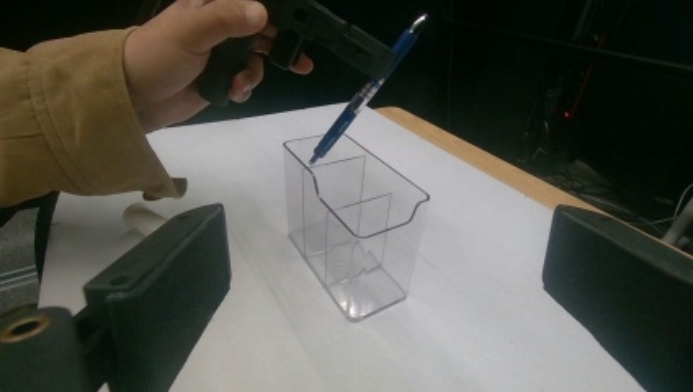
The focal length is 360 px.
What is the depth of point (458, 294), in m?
0.309
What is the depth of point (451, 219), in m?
0.402
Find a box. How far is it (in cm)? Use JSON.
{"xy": [357, 206], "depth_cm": 27.4}
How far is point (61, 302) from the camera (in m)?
0.275
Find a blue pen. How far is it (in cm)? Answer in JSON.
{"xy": [371, 92], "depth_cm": 27.3}
